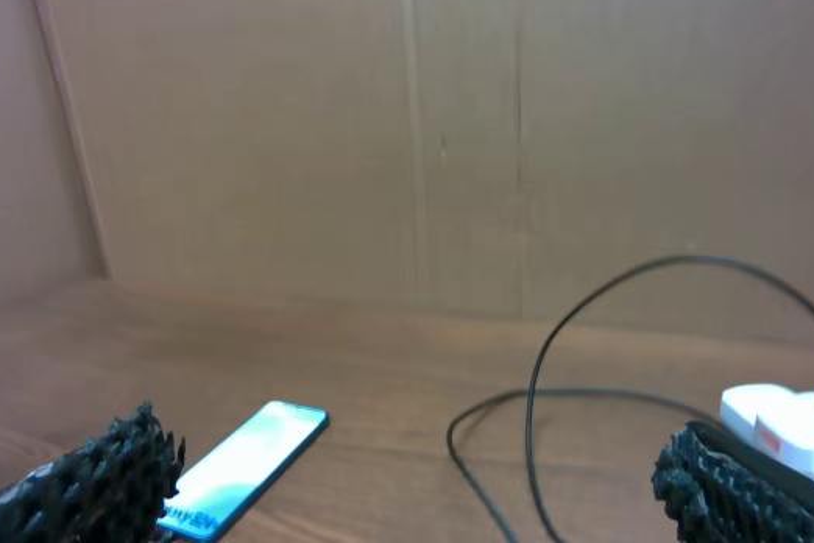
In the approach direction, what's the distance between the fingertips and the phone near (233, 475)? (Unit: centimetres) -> 23.3 centimetres
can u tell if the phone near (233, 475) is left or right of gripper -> left
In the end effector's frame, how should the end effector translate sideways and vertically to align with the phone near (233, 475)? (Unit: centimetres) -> 16.6 centimetres left / 26.5 centimetres down
